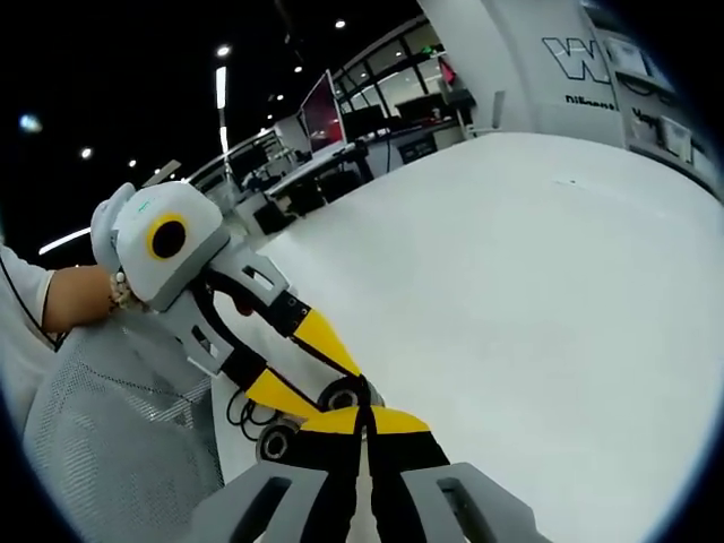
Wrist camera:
Input: Which is closer to where the photo was taken from, the spot at pixel (363, 290) or the spot at pixel (348, 249)?
Output: the spot at pixel (363, 290)
Input: Which is closer to where the photo was taken from, the spot at pixel (256, 170) or the spot at pixel (403, 244)?
Output: the spot at pixel (403, 244)
Input: Which is closer to where the photo was taken from, the spot at pixel (342, 208) or the spot at pixel (277, 312)?
Output: the spot at pixel (277, 312)
Input: Depth to the spot at pixel (437, 141), please.
Output: 174.3 cm
Input: Give me the direct distance from the spot at pixel (342, 208) to the spot at pixel (256, 170).
Output: 311.0 cm
Input: The spot at pixel (277, 312) is how far from the spot at pixel (348, 249)?
Output: 20.0 cm
